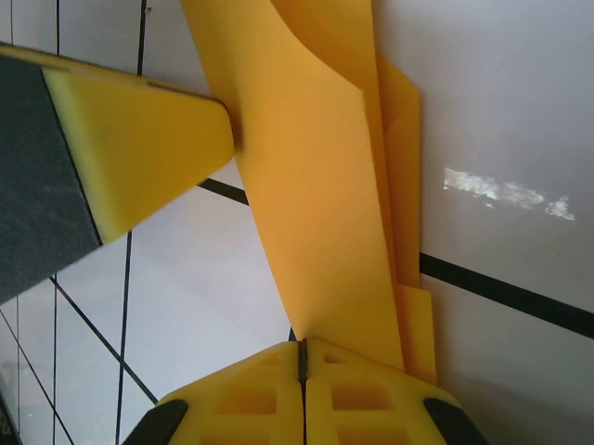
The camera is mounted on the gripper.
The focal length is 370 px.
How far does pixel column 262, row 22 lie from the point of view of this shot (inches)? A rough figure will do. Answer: about 3 inches
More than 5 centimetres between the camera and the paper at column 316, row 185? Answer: yes
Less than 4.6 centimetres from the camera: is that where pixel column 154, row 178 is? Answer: no
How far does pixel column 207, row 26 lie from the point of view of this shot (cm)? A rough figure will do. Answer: about 10 centimetres
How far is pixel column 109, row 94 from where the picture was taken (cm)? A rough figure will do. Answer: about 7 centimetres
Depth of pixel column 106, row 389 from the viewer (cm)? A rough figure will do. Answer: about 20 centimetres
